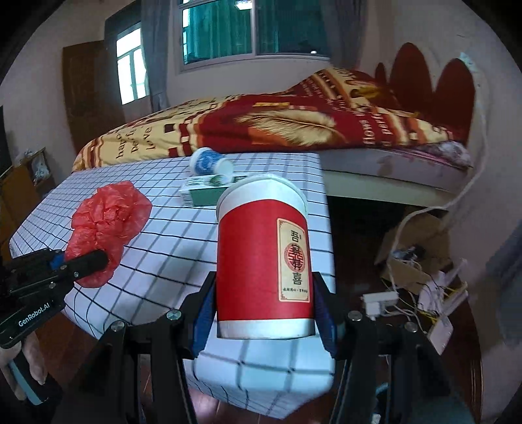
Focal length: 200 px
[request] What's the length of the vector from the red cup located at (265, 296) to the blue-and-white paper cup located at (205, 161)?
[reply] 38.6 centimetres
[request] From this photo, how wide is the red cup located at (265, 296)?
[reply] 4.7 centimetres
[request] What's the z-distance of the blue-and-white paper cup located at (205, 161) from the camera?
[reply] 40.5 centimetres
